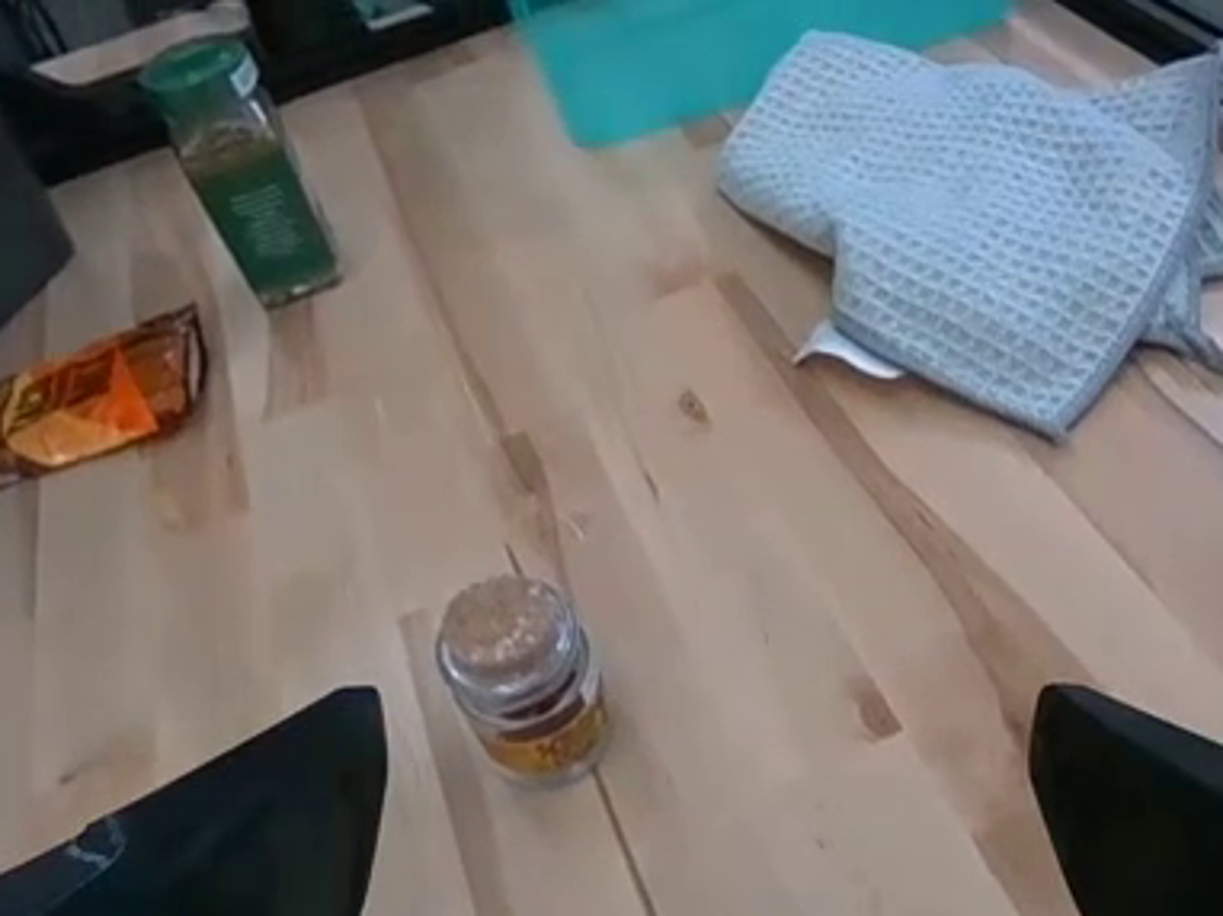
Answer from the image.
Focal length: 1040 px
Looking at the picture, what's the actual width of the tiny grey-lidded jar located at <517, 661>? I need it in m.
0.038
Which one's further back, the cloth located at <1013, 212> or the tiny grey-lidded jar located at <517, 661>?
cloth
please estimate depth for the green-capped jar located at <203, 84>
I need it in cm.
41.1
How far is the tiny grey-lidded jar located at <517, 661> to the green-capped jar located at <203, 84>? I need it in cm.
29.5
